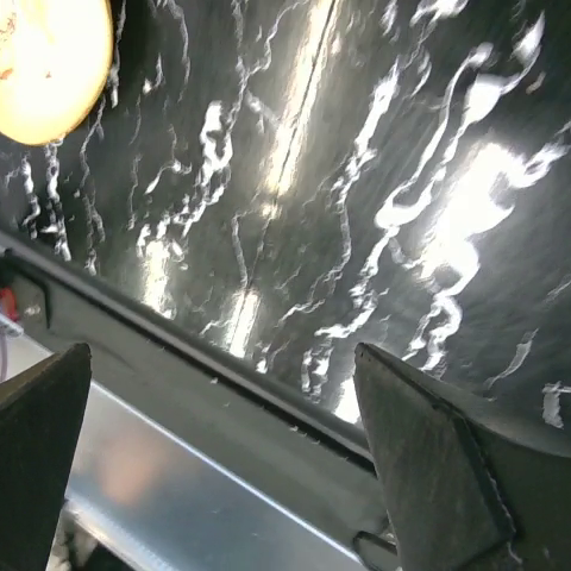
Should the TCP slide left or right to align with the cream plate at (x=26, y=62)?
left
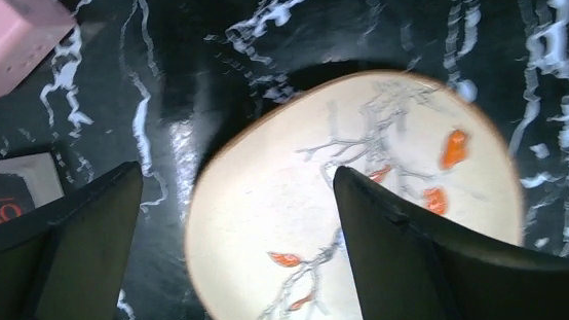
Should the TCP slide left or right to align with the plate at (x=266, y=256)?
right
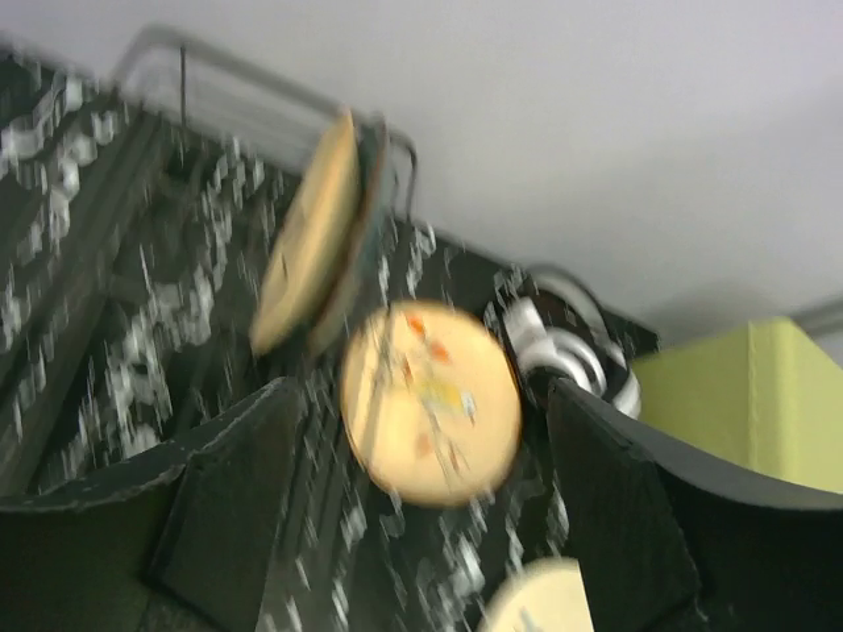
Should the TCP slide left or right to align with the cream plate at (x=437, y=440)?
right
